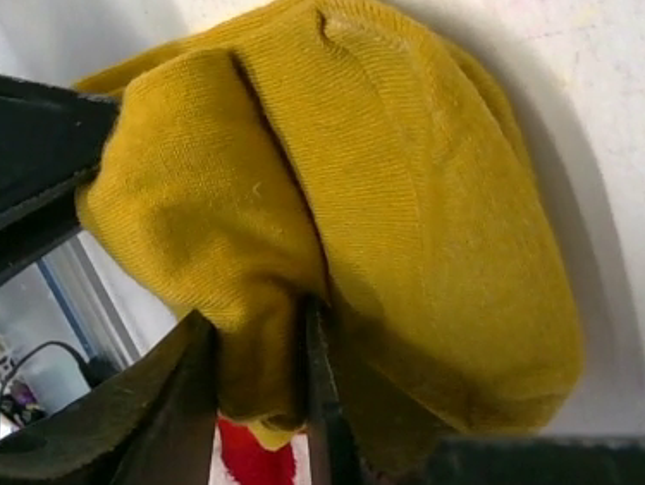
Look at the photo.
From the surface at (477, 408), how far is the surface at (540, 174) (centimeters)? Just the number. 4.3
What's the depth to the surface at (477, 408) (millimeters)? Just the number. 117
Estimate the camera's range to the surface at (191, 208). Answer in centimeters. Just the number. 12.5
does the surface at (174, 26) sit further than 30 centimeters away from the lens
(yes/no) no
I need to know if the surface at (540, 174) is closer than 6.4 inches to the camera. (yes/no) yes
